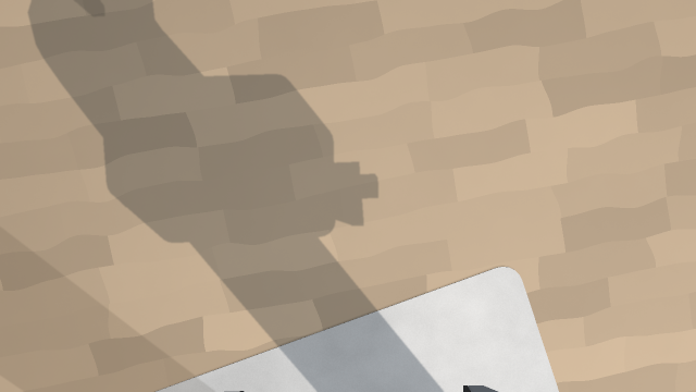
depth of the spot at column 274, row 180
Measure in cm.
It's about 23.3 cm away.

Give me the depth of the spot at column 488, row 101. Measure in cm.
23.2 cm, roughly.

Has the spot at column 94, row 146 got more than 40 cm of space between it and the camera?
No.

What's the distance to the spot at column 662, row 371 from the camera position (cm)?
I'd say 24.9 cm.

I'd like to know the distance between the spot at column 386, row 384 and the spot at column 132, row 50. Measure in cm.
It's about 24.4 cm.

